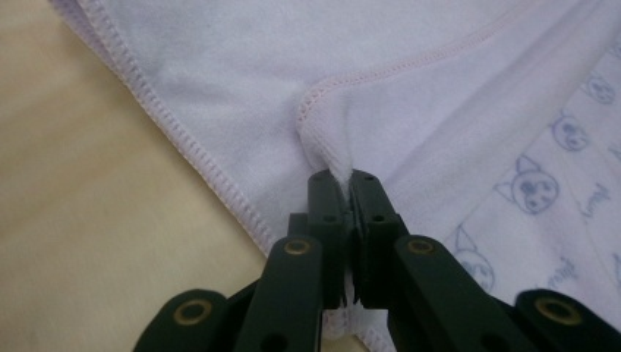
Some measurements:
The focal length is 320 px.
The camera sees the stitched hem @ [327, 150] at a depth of 11.4 centimetres.
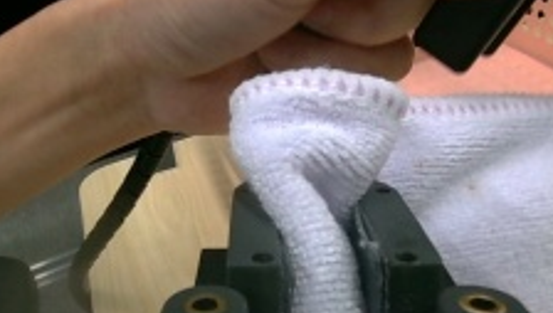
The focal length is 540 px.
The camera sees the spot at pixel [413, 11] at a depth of 15.5 centimetres.
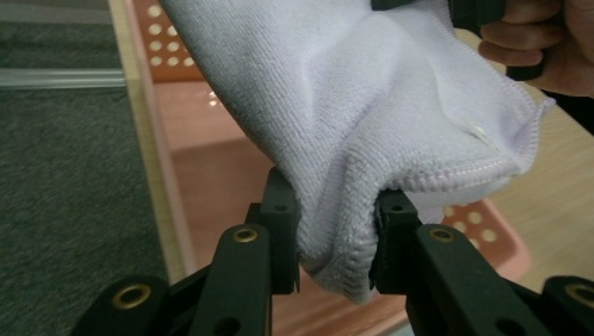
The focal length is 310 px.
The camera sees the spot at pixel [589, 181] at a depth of 48.2 centimetres.
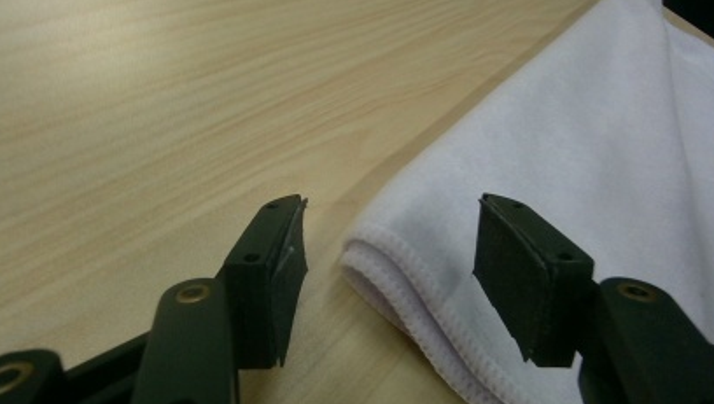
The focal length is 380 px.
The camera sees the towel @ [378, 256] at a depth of 9.7 centimetres.
